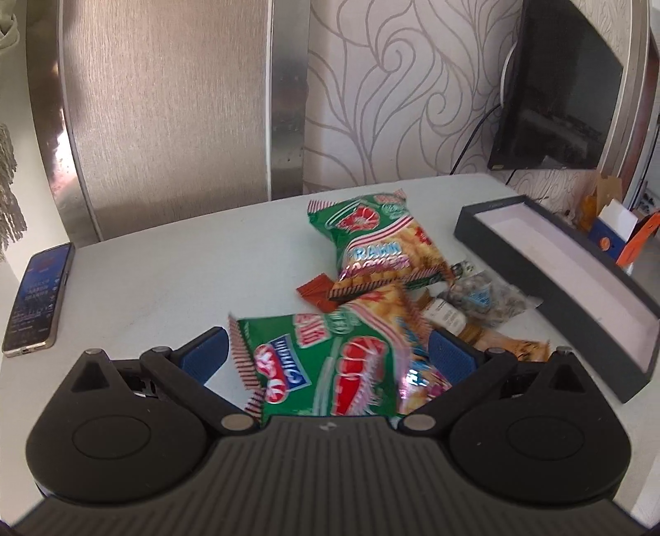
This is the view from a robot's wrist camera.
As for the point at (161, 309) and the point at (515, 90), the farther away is the point at (515, 90).
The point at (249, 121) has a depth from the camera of 38.9 centimeters.
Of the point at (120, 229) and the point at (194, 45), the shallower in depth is the point at (194, 45).
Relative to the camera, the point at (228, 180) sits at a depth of 42.8 centimeters.
